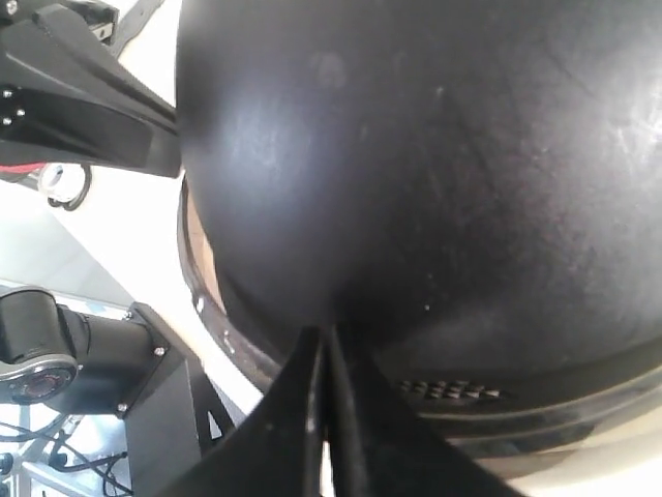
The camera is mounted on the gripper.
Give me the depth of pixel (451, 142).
It's 10.2 cm away.
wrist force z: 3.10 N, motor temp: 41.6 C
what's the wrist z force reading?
The wrist z force reads 3.10 N.
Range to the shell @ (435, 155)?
10.3 cm.
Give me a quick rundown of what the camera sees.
A large glossy black domed piece with a rim fills most of the frame, resting on a pale surface. Dark gripper parts poke in at the bottom center and another dark mechanical arm part reaches in from the upper left. More black robot hardware and some cables show at the lower left.
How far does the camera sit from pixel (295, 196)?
I'd say 12.0 cm.
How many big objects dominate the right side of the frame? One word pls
One
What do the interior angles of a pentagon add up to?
540 degrees
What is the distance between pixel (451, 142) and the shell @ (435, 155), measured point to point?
My estimate is 0.4 cm.
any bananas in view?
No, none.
